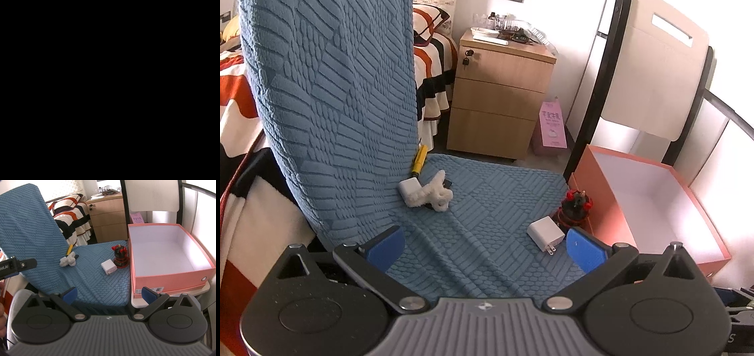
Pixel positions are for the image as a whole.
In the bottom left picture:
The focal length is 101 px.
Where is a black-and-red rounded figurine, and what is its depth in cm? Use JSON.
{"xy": [120, 258], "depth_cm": 42.6}
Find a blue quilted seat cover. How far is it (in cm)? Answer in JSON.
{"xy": [97, 277], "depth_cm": 42.8}
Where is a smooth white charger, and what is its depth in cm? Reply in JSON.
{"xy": [109, 266], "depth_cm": 42.0}
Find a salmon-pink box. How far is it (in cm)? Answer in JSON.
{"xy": [167, 277], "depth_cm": 23.8}
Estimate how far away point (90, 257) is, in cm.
53.9
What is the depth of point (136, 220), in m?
1.27
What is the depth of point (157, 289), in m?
0.28
